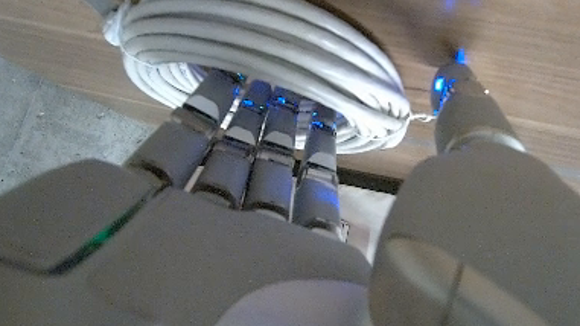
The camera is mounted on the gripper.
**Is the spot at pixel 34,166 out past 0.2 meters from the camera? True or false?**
True

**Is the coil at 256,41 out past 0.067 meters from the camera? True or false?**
True

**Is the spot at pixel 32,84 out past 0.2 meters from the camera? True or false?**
True

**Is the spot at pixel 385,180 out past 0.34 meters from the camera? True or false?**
True

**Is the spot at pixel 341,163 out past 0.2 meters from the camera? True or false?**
True

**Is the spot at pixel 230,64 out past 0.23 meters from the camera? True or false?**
False

